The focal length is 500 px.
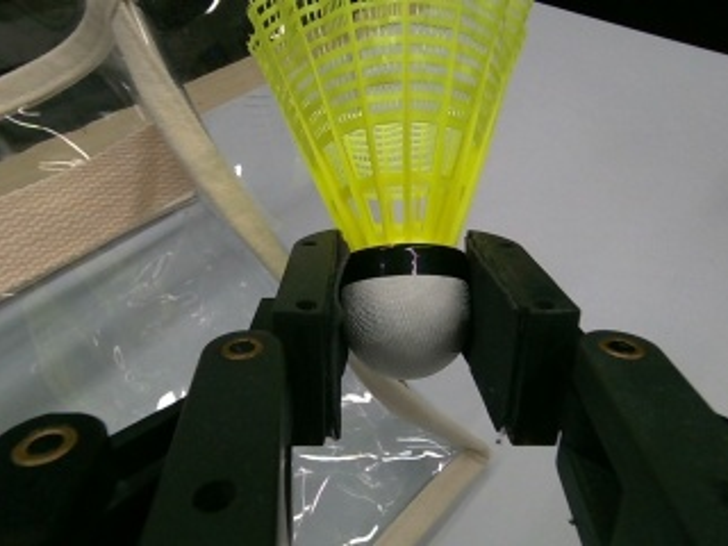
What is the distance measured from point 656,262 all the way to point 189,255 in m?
0.270

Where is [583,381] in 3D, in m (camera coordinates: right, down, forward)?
(0.031, 0.015, 0.070)

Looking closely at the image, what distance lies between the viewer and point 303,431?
0.265 ft

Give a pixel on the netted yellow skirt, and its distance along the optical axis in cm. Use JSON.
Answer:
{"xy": [390, 112], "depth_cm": 8.1}

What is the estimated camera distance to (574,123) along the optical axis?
0.378m

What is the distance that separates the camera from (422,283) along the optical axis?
8.3 centimetres

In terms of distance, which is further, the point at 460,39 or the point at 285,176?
the point at 285,176

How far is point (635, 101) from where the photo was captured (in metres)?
0.400

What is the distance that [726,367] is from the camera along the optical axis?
0.234 meters

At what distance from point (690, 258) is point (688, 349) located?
6.8 cm

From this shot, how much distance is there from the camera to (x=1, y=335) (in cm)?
25.7

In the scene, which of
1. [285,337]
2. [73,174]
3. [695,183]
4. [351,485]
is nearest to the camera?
[285,337]

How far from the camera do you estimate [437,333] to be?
86mm

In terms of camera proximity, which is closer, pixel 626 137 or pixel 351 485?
pixel 351 485

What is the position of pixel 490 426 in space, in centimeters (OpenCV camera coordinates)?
(5.6, 6.8, 21.8)

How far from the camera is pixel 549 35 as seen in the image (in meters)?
0.487

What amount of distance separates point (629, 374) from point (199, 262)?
0.257 metres

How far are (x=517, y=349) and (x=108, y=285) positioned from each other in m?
0.261
